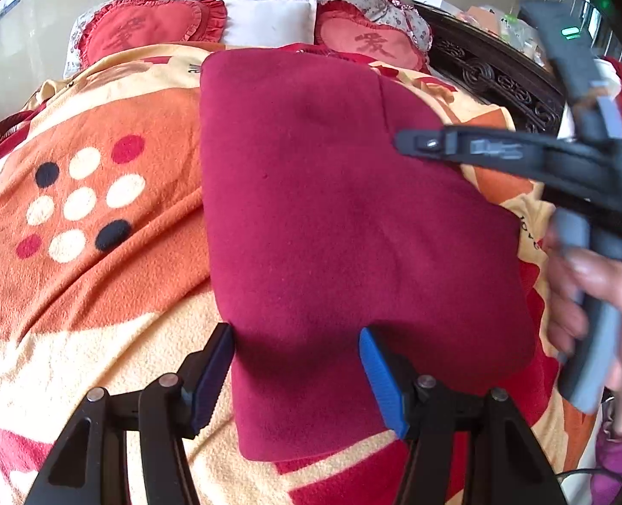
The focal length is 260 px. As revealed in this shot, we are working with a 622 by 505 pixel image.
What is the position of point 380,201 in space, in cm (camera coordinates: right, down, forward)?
(3.9, -2.8, 14.0)

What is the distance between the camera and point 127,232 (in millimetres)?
157

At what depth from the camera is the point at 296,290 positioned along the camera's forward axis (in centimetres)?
11.9

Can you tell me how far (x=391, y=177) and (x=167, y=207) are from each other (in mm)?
157

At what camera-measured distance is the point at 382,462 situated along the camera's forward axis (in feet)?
0.359

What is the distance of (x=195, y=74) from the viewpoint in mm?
239

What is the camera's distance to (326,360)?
0.381ft

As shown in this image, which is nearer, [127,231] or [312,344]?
[312,344]

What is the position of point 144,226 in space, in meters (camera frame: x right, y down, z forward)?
(-0.122, -0.020, 0.165)

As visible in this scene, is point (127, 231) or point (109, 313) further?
point (127, 231)

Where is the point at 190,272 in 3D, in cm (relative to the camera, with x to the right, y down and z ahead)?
(-7.8, 1.3, 15.6)

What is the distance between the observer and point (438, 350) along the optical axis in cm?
12.9

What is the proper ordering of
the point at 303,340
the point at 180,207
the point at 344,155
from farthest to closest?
the point at 180,207
the point at 344,155
the point at 303,340

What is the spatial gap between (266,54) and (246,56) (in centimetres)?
1.5

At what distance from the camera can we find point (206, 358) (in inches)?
3.26

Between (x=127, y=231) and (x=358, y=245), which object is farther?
(x=127, y=231)

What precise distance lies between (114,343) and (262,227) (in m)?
0.118

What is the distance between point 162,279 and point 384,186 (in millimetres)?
149

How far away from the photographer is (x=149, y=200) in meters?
0.168

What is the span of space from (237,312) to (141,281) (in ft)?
0.272

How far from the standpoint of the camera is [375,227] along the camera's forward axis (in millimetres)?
136

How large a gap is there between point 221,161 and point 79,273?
135mm

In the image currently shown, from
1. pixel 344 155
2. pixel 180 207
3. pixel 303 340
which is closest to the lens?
pixel 303 340
